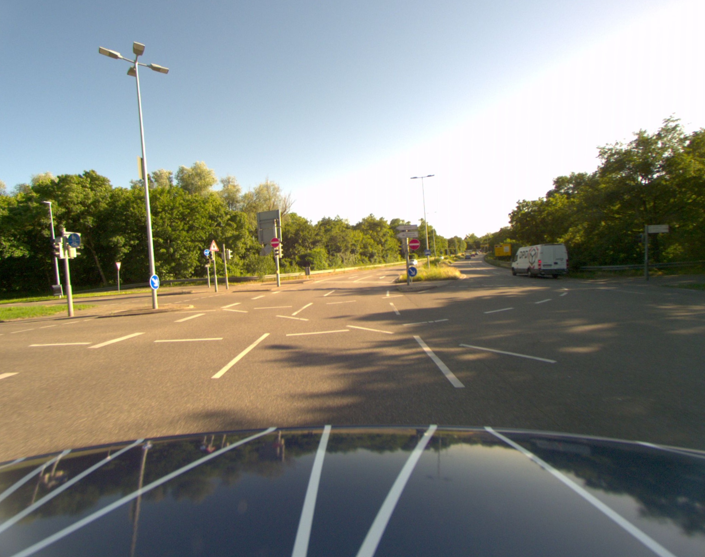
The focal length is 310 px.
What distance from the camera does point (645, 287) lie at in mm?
16489

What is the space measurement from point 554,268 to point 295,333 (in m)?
21.4

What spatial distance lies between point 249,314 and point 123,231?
28937mm

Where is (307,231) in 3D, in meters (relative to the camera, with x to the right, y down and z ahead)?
(-8.56, -8.45, 55.81)

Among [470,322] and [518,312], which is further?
[518,312]

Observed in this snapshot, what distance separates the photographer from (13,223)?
26.4 meters

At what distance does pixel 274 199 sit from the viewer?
53.9 metres

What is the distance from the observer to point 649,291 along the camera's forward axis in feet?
48.3

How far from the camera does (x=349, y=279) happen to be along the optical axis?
29.0m

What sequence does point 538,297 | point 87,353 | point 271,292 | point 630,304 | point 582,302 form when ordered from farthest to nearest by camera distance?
point 271,292 > point 538,297 > point 582,302 > point 630,304 > point 87,353

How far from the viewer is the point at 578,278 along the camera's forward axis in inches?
913

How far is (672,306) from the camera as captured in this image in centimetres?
1030

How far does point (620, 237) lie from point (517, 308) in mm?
20365

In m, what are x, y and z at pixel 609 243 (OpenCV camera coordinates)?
(19.31, -2.70, 25.37)

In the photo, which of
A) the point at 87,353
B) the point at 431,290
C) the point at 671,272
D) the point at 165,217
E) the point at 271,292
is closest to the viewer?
the point at 87,353

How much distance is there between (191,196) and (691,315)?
39543mm

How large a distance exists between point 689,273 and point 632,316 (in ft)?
65.0

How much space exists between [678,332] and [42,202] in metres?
43.1

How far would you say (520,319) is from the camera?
29.1 ft

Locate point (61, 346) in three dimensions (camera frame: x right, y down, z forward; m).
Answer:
(-7.06, 1.65, 7.00)

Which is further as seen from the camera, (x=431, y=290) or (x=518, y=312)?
(x=431, y=290)

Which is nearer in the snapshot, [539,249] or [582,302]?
[582,302]

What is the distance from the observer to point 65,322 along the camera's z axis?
11022 mm
